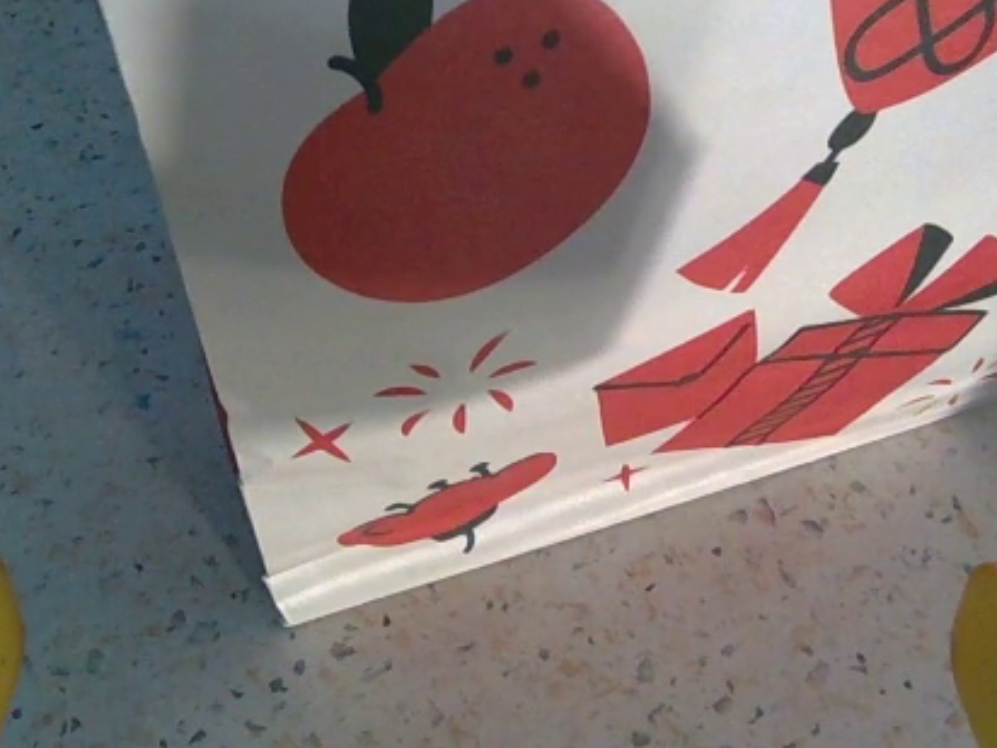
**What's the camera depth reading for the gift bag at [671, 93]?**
Approximately 98 mm.

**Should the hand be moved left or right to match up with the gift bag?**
Right.

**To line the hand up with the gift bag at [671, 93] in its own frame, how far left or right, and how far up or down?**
Right: 19 mm, up: 44 mm.

